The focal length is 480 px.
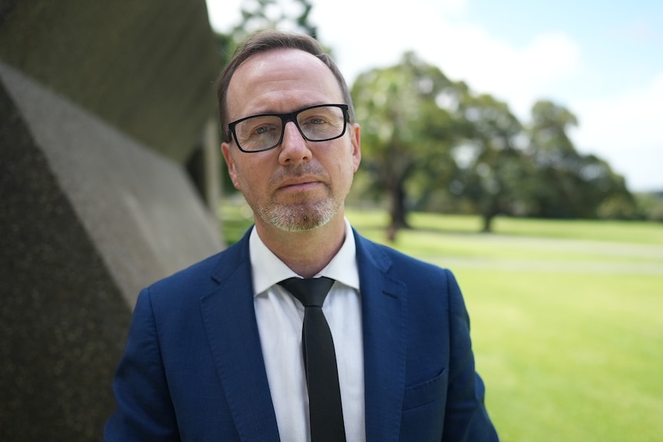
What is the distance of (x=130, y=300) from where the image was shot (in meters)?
2.59

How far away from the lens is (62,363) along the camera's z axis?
2.45 metres

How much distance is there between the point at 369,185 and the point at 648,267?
30.8 m

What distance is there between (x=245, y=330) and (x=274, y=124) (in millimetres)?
748

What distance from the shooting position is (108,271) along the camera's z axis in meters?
2.55

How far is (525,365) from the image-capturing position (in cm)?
720

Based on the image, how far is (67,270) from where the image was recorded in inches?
98.0

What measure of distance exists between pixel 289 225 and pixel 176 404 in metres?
0.73

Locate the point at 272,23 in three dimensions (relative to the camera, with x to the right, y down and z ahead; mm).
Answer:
(-2039, -6849, 16578)

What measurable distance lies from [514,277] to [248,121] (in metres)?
15.2

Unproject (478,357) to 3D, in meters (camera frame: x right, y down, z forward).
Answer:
(2.28, 2.13, 7.43)

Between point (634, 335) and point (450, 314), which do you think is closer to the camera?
point (450, 314)

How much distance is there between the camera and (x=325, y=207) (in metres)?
1.71

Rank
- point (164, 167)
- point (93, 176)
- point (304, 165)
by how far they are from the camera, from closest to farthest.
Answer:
point (304, 165) < point (93, 176) < point (164, 167)

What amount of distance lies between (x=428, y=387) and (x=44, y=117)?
2.46 meters

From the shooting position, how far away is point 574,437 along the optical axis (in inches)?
194

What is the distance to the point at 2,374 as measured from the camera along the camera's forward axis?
2365 mm

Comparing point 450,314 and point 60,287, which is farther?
point 60,287

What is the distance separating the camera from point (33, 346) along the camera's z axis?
241 centimetres

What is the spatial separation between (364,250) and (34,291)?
1.72 meters

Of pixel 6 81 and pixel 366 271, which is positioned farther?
pixel 6 81

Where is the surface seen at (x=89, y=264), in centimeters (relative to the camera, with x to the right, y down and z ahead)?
(-128, 23, 253)

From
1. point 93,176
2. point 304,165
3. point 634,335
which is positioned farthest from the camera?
point 634,335
